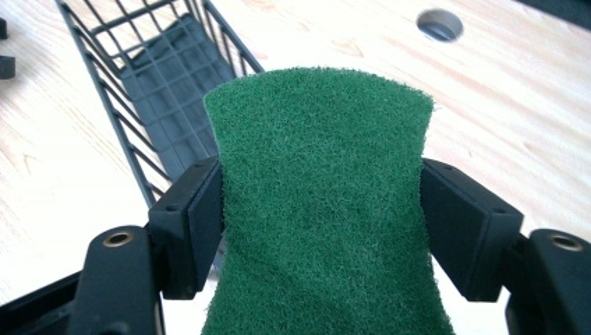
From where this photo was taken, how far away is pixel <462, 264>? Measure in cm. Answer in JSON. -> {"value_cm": 7.3}
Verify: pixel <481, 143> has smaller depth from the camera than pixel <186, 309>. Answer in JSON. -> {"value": false}
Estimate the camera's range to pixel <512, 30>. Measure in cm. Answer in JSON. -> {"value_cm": 32.7}
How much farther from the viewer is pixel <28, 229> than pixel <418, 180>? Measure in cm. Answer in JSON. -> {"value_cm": 16.3}
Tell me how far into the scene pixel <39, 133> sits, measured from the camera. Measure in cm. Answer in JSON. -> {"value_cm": 28.8}
